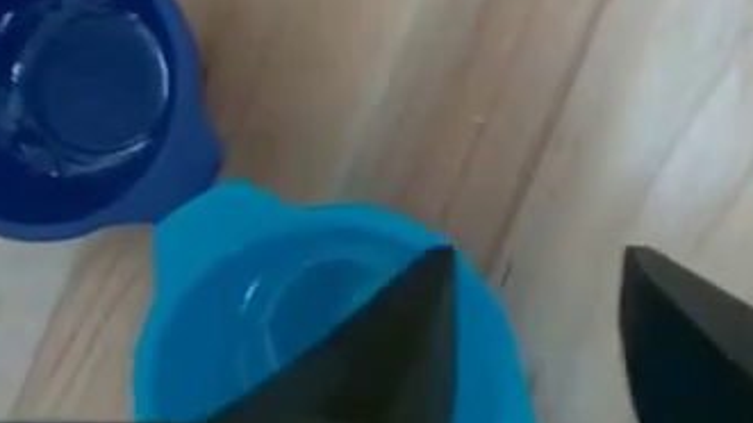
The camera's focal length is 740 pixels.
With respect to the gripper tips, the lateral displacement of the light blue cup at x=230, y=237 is 4.7 centimeters to the left.
